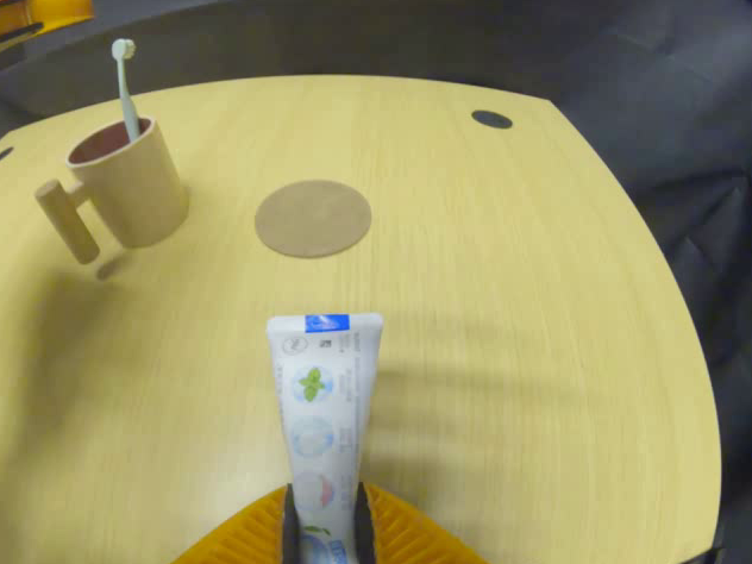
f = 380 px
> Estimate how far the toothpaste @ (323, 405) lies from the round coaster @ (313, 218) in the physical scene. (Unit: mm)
~223 millimeters
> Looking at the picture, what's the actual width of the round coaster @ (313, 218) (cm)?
That'd be about 9.6 centimeters.
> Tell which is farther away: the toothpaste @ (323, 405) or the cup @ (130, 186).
The cup, I'd say.
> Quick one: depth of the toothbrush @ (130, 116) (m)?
0.229 meters from the camera.
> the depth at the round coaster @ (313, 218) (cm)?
About 30.3 centimeters.
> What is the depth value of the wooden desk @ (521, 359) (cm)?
Roughly 22.8 centimeters from the viewpoint.
